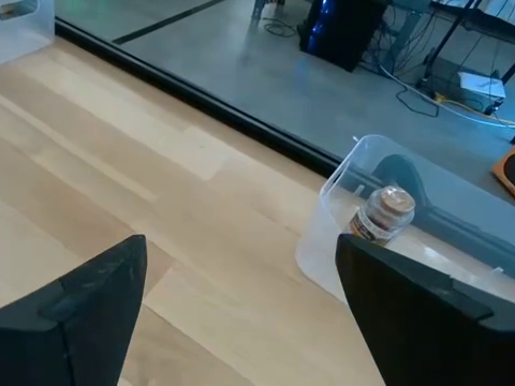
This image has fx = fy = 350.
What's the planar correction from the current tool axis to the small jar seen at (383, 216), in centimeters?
13.7 cm to the right; 7.0 cm down.
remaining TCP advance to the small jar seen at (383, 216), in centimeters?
18.1 cm.
